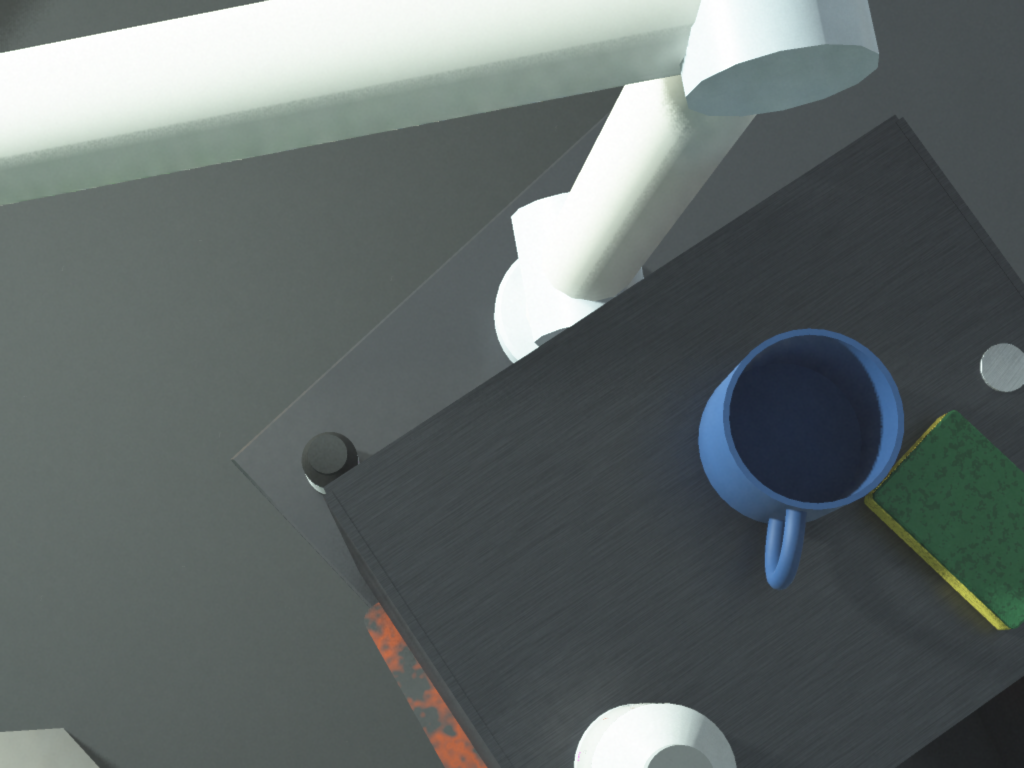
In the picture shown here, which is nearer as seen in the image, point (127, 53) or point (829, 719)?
point (127, 53)

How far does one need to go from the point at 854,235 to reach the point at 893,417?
0.425 feet

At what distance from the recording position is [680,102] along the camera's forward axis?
903 millimetres

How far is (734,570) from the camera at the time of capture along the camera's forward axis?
92.8 cm

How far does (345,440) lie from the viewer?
1.41m

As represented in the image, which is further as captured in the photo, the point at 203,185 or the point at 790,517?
the point at 203,185

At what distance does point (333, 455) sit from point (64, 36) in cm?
101.8

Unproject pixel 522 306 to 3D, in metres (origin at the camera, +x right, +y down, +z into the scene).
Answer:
(0.009, -0.063, 1.474)

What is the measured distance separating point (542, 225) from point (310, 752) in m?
0.94

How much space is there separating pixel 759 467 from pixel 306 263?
1.28m

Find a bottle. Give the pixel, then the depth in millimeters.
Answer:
(328, 459), 1377 millimeters

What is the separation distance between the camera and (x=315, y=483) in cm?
140.5

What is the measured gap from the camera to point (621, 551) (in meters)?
0.93

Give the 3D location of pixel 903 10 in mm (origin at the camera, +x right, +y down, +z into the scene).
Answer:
(341, -325, 1573)

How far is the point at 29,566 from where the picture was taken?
6.795 ft

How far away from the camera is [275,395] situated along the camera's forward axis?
6.953 ft

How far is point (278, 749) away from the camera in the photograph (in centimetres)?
204.9

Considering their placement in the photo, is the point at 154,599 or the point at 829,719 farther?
the point at 154,599

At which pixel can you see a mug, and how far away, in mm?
(800, 436), 938 mm
